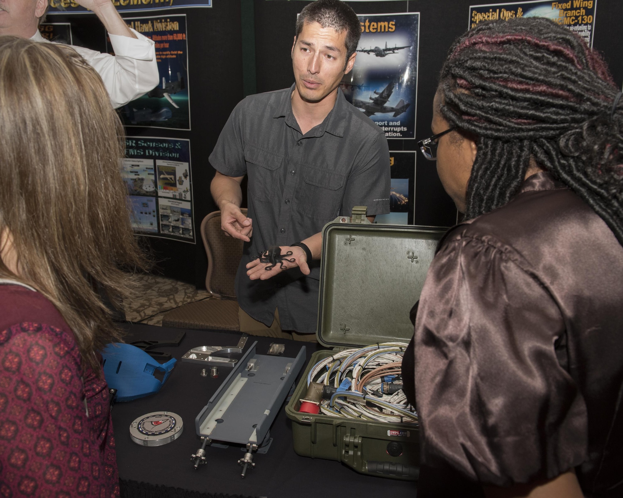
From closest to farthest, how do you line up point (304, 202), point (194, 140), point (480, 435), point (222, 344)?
point (480, 435) < point (222, 344) < point (304, 202) < point (194, 140)

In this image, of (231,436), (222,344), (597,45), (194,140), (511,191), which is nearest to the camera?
(511,191)

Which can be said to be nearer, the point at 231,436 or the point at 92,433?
the point at 92,433

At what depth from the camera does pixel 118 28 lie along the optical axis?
2.48 metres

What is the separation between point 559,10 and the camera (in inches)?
109

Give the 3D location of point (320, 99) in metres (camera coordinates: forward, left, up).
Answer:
(2.28, -0.04, 0.70)

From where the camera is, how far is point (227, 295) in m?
3.22

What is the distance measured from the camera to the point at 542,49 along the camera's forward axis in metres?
0.90

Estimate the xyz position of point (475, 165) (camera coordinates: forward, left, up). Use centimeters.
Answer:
(99, -33, 17)

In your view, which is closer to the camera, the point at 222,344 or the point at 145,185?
the point at 222,344

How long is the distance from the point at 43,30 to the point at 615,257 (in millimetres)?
4371

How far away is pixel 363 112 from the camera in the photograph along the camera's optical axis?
126 inches

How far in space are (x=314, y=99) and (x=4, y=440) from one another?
74.3 inches

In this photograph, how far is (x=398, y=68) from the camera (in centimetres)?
317

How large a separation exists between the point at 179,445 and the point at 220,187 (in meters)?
1.38

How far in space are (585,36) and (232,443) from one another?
293 cm

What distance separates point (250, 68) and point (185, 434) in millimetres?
2780

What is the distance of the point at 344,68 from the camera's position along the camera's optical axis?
7.46 ft

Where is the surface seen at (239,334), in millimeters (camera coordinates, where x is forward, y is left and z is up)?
(2029, 301, -357)

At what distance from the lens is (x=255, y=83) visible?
3527 mm

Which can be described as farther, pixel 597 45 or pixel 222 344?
pixel 597 45

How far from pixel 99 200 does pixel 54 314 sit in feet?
0.78

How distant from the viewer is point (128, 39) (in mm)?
2428
